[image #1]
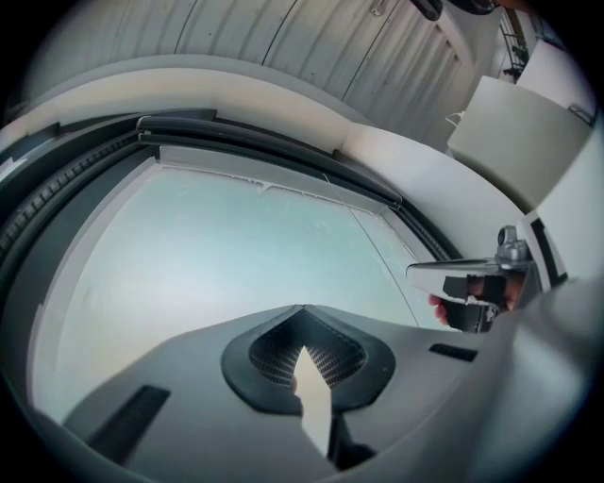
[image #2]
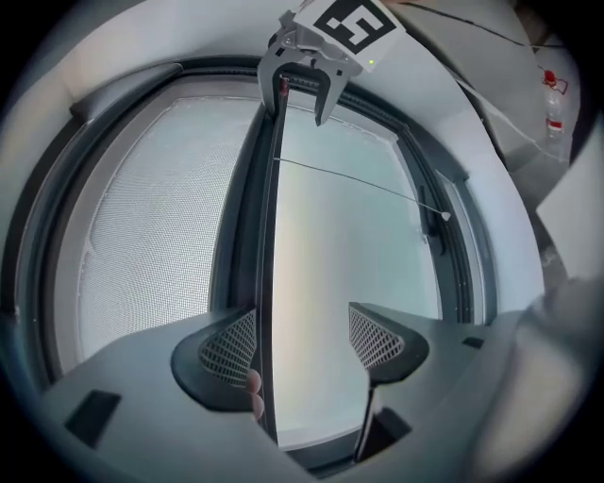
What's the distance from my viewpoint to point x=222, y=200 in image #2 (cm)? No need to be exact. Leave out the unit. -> 19
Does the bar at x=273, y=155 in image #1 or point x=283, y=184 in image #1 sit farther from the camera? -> point x=283, y=184 in image #1
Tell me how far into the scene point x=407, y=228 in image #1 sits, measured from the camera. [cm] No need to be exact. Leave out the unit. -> 44
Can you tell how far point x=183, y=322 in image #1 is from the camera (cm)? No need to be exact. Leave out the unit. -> 9
